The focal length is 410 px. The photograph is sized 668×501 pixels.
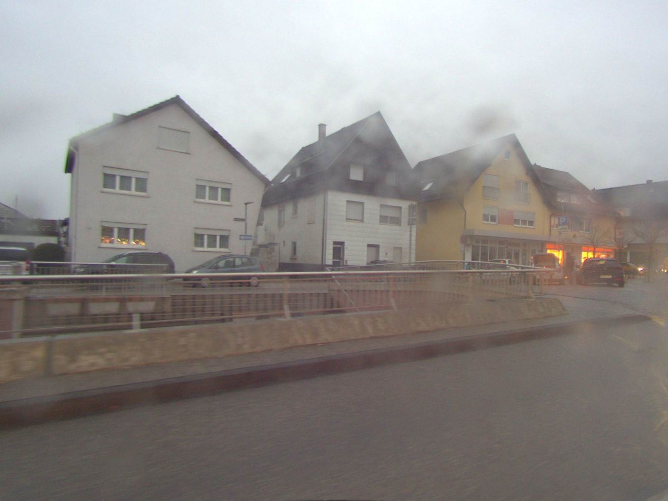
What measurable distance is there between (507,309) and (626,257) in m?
60.9

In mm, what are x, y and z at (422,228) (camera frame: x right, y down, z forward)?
(8542, -2035, 39664)

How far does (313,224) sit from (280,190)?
7023 mm

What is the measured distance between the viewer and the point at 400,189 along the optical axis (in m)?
33.3

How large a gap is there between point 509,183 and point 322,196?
18.8 m

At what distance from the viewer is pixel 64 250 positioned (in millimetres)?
24610

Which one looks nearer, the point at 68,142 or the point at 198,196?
the point at 68,142

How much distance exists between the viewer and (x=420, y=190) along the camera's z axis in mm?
40269

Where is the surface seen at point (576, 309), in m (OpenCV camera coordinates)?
(5.80, 1.35, 9.73)

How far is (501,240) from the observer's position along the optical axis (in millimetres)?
37897

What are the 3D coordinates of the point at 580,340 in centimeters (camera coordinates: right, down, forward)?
(433, 151, 716)

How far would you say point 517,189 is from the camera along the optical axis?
39.0m

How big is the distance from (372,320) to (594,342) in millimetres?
3836

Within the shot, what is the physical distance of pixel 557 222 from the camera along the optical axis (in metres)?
26.1

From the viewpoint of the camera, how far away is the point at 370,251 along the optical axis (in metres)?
32.7

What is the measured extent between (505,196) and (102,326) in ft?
115

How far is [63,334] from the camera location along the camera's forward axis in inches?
454

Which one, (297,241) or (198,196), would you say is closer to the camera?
(198,196)

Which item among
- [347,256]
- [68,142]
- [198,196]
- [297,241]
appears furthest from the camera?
[297,241]

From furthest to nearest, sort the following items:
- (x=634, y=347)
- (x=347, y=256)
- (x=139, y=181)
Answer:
(x=347, y=256)
(x=139, y=181)
(x=634, y=347)

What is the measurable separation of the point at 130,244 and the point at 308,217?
1368cm

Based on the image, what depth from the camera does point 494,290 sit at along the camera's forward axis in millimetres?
10518
